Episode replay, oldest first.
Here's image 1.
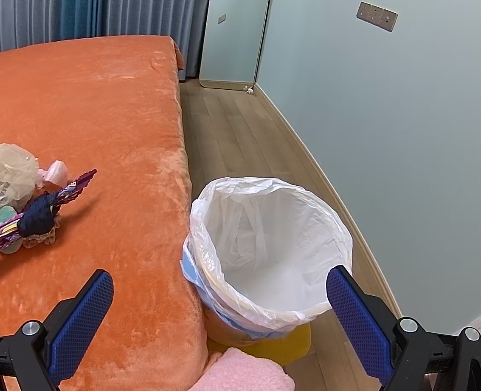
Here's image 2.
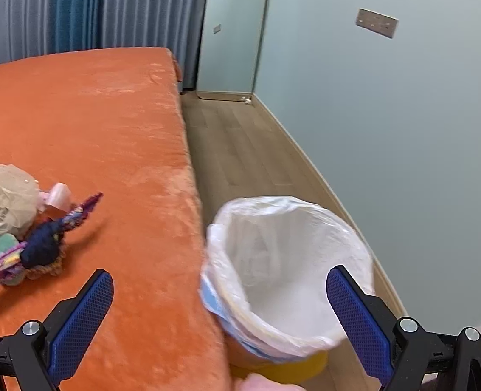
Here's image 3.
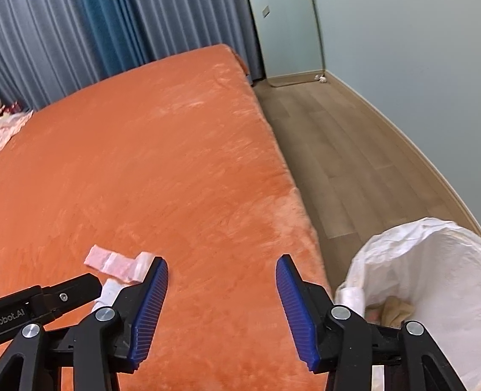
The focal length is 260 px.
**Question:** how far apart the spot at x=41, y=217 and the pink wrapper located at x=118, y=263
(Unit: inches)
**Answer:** 12.7

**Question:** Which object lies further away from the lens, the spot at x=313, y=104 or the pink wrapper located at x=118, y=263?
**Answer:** spot at x=313, y=104

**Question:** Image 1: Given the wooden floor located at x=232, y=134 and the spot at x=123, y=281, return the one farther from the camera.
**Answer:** wooden floor located at x=232, y=134

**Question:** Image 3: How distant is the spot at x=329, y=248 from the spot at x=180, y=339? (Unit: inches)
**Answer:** 28.4

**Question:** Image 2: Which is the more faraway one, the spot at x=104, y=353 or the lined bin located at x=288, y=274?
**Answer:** lined bin located at x=288, y=274

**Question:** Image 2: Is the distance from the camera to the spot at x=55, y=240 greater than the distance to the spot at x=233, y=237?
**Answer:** no

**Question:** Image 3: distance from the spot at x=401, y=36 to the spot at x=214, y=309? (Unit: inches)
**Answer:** 52.1

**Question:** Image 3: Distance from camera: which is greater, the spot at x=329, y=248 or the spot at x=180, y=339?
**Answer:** spot at x=329, y=248

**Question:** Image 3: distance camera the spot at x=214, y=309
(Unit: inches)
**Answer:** 11.9

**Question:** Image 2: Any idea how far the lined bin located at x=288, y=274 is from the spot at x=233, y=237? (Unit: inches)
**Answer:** 7.3

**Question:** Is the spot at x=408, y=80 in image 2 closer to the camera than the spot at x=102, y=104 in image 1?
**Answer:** no

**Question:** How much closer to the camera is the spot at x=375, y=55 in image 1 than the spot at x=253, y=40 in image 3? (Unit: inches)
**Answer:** 33.0

